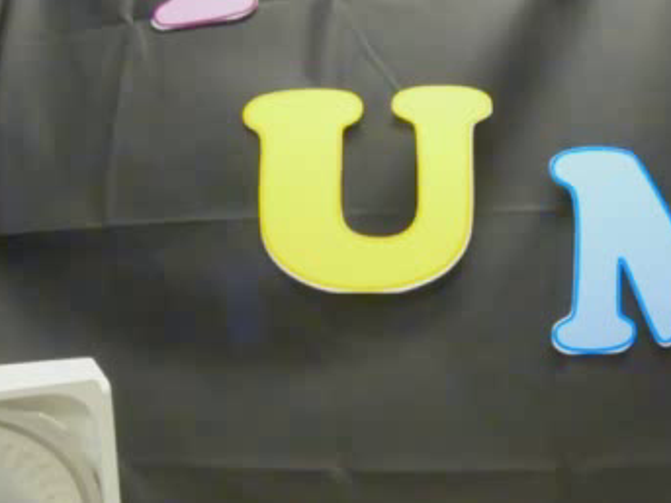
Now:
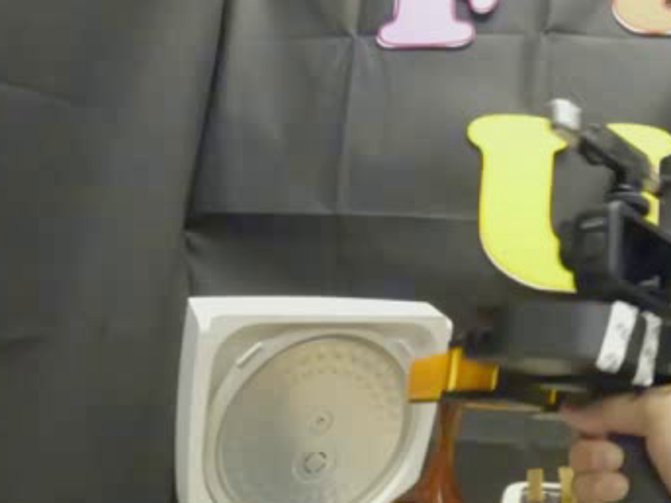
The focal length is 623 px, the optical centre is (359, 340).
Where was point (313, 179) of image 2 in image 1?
[83, 188]
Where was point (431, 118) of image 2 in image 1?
[207, 104]
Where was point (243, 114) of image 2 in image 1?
[13, 125]
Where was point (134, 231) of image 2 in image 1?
out of view
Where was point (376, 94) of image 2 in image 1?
[149, 85]
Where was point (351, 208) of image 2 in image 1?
[122, 217]
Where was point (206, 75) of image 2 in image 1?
out of view
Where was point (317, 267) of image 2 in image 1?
[93, 286]
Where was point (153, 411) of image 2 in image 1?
out of view
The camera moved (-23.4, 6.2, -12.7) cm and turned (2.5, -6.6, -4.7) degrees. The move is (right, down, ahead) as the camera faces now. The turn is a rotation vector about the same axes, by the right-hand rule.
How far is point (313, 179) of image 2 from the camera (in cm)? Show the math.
In image 1: (83, 188)
Lens distortion: too large to triangulate
Depth ≈ 110.1 cm
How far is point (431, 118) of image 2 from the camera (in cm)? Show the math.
In image 1: (207, 104)
Lens distortion: too large to triangulate
Depth ≈ 105.6 cm
